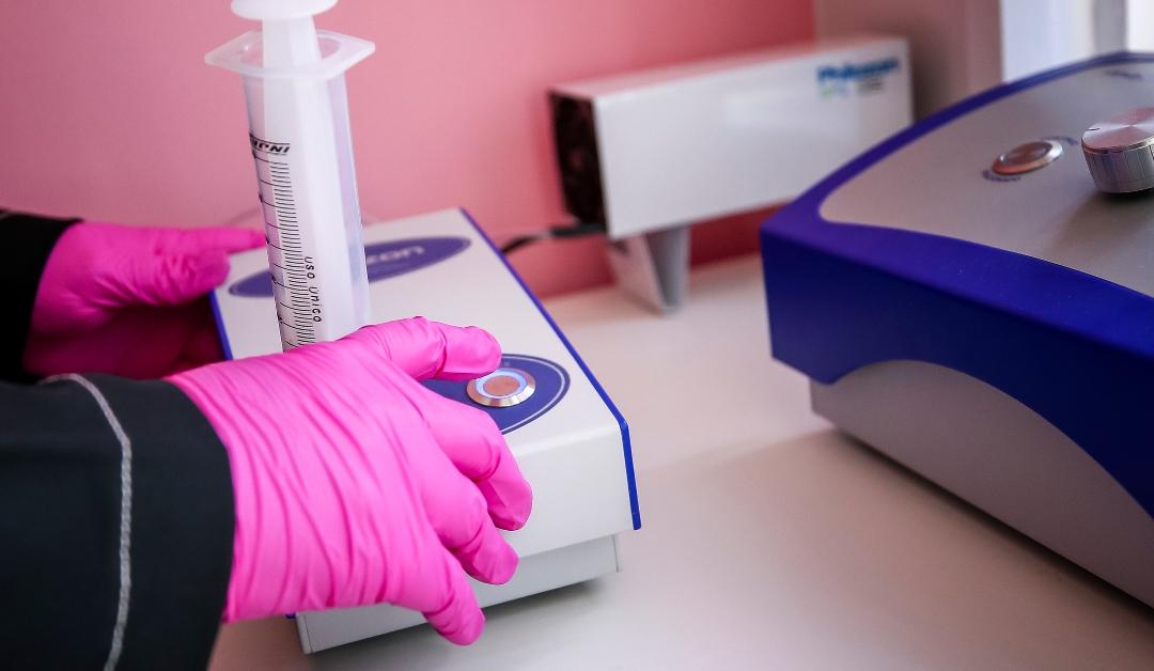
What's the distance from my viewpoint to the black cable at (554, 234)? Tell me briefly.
Roughly 107.2 cm from the viewpoint.
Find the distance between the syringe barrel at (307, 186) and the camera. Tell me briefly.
Its depth is about 66.2 cm.
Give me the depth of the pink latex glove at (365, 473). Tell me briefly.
Roughly 60.2 cm from the viewpoint.
